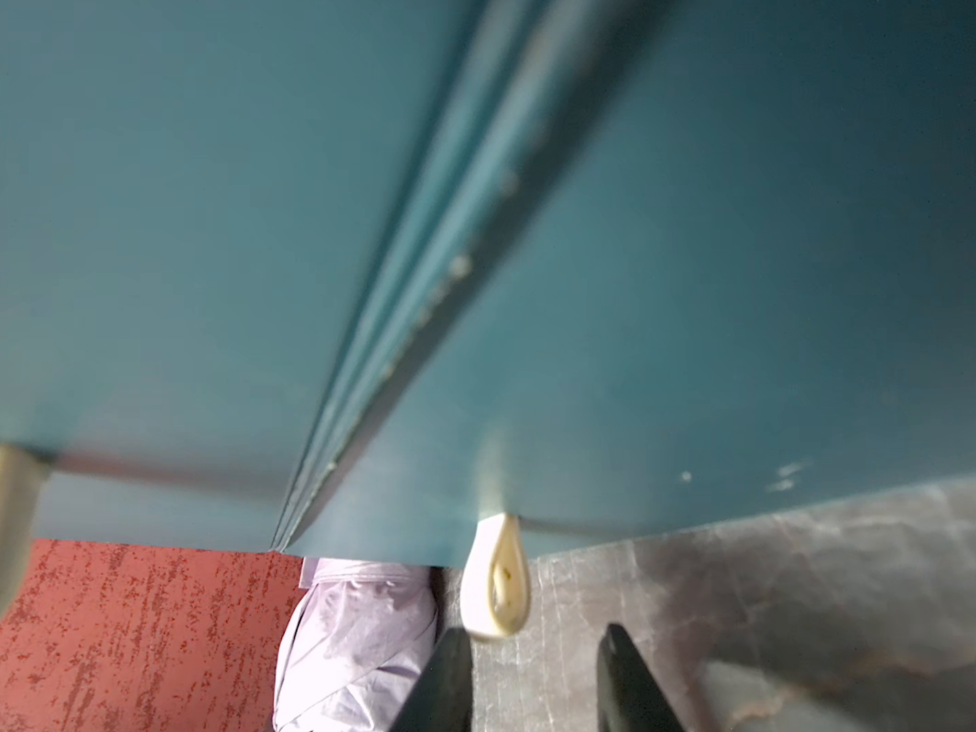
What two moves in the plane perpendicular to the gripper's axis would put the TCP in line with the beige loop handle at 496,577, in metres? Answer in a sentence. Centering the claw on the beige loop handle at 496,577 means moving it 0.007 metres left and 0.013 metres up.
